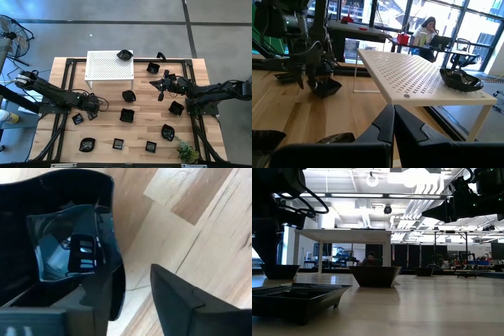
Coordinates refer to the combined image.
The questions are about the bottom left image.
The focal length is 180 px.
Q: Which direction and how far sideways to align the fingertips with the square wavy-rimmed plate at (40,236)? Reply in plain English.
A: Compared with the fingertips, the square wavy-rimmed plate at (40,236) sits off to the side by 2.3 inches to the left.
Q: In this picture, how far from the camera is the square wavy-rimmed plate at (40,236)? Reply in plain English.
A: The square wavy-rimmed plate at (40,236) is at a depth of 4.4 inches.
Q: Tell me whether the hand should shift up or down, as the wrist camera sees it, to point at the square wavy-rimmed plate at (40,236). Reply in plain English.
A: Judging by the wrist camera, the tool tip reaches alignment with the square wavy-rimmed plate at (40,236) by moving up.
